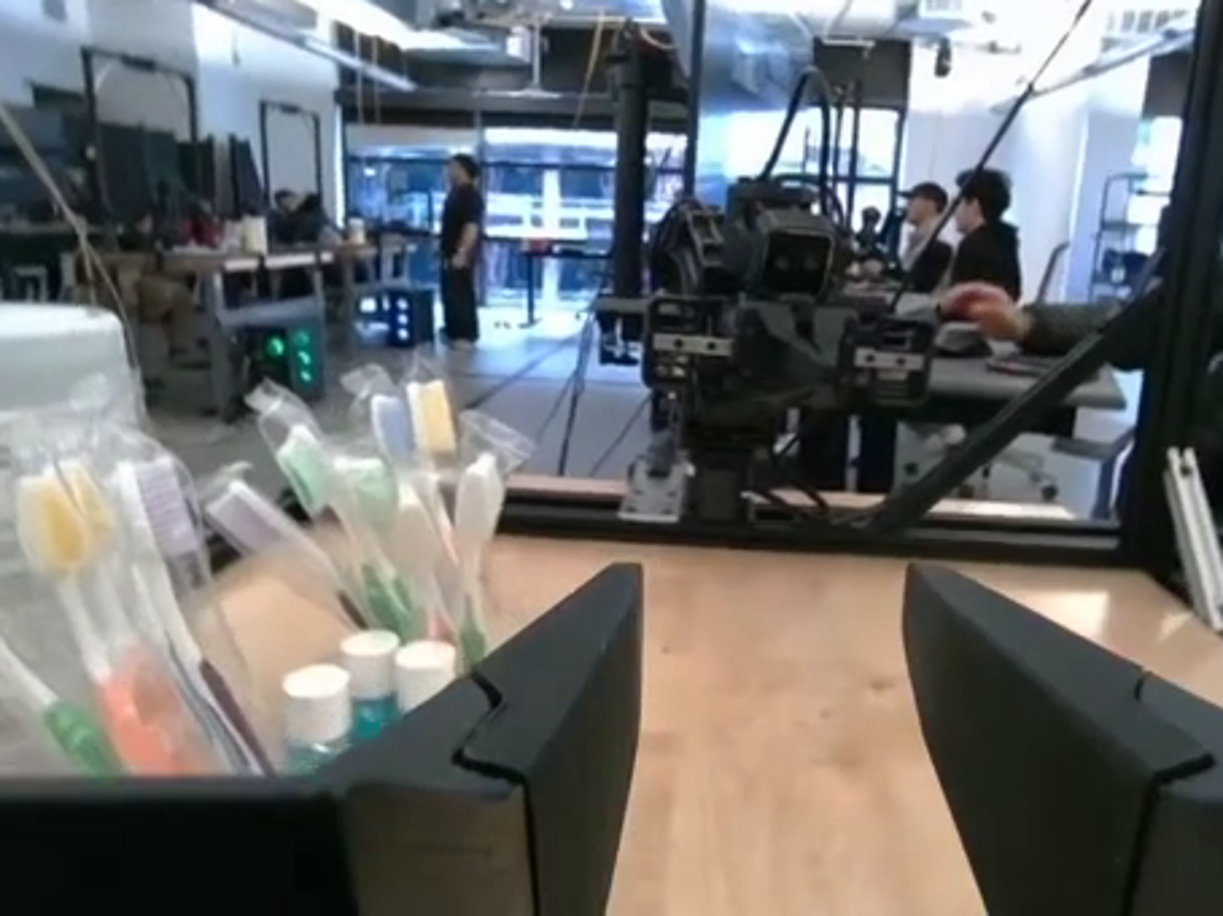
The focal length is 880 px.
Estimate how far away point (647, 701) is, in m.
0.49
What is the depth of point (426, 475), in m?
0.30
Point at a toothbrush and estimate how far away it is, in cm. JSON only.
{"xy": [146, 480], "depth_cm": 26.2}
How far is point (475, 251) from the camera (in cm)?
512.1
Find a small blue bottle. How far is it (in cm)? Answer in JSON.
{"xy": [373, 674], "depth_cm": 31.5}
